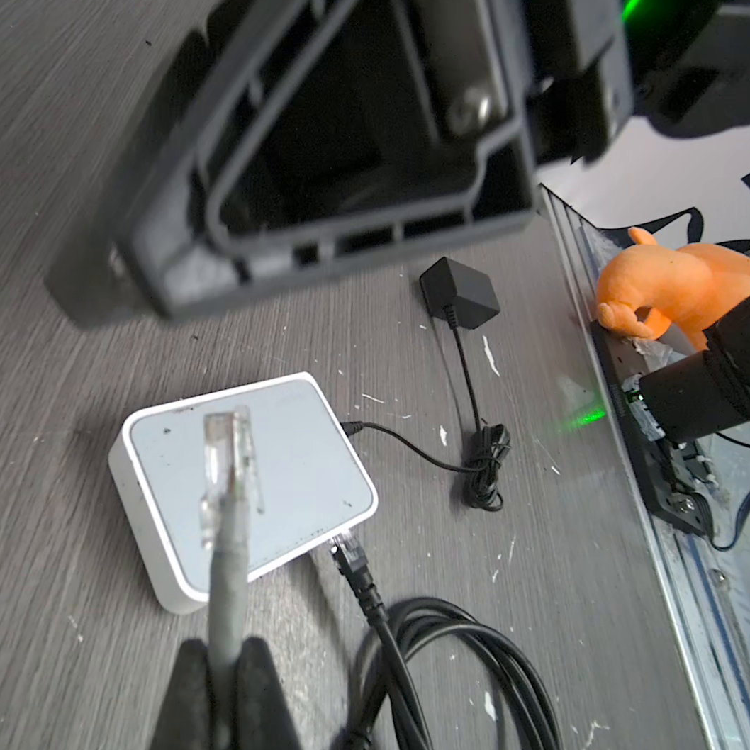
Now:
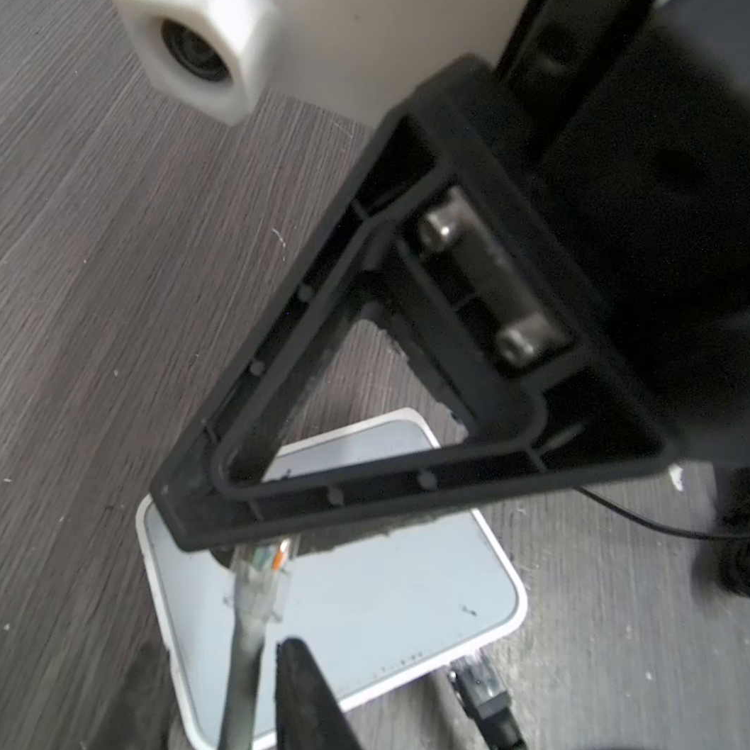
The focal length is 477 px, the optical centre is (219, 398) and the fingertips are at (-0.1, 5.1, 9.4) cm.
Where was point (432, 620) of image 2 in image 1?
[325, 508]
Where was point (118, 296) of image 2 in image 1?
[70, 252]
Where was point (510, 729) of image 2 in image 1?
[367, 577]
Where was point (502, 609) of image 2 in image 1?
[364, 503]
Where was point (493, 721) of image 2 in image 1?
[358, 573]
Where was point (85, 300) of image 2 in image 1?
[40, 250]
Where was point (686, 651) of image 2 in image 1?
[446, 540]
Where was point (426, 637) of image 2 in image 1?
[323, 519]
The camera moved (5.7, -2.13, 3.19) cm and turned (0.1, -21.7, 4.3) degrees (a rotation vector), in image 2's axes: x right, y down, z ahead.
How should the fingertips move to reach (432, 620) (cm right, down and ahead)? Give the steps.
In image 1: (325, 508)
Lens distortion: small
With the camera's turn undone = (325, 508) rotated by (-0.1, 21.7, -4.3) degrees = (554, 512)
Parallax in x = 554 - 432 = 122 px
Pixels from centre = 554 - 219 = 335 px
Depth = (focal length * move right - pixels from centre * move ahead) / parallax = (477 * 5.7 - 335 * 3.19) / 122 = (2718.9 - 1068.65) / 122 = 1650.25 / 122 = 13.5 cm
Right of the camera ~ 6.0 cm
Down from the camera ~ 5.9 cm
Offset = (right, down, depth) - fingertips = (6.0, 5.9, 13.5) - (-0.1, 5.1, 9.4) = (6.1, 0.8, 4.1) cm
Between the fingers? no
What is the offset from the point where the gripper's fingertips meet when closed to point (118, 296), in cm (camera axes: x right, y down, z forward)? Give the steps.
In image 1: (70, 252)
Lens distortion: small
With the camera's turn undone = (70, 252) rotated by (-0.1, 21.7, -4.3) degrees = (245, 264)
Parallax in x = 245 - 118 = 127 px
Pixels from centre = 245 - 219 = 26 px
Depth = (focal length * move right - pixels from centre * move ahead) / parallax = (477 * 5.7 - 26 * 3.19) / 127 = (2718.9 - 82.94) / 127 = 2635.96 / 127 = 20.8 cm
Right of the camera ~ -4.4 cm
Down from the camera ~ -4.1 cm
Offset = (right, down, depth) - fingertips = (-4.4, -4.1, 20.8) - (-0.1, 5.1, 9.4) = (-4.3, -9.2, 11.4) cm
Between the fingers? no
